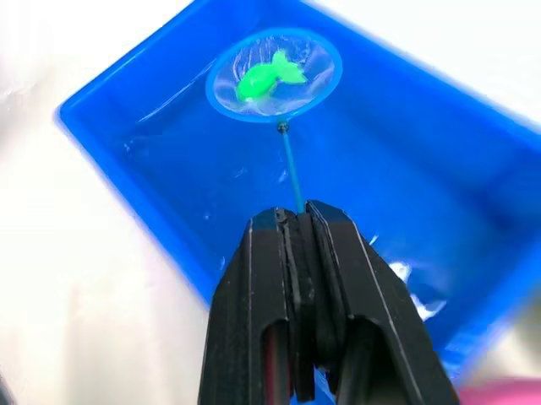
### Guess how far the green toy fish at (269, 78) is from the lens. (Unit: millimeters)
195 mm

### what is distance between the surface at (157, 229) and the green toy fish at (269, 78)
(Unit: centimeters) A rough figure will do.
11 cm

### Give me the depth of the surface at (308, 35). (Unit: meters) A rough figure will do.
0.19 m

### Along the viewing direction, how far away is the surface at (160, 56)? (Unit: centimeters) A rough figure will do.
28 cm

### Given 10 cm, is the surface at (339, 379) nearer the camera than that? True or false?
true

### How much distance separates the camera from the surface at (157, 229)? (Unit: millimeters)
206 mm

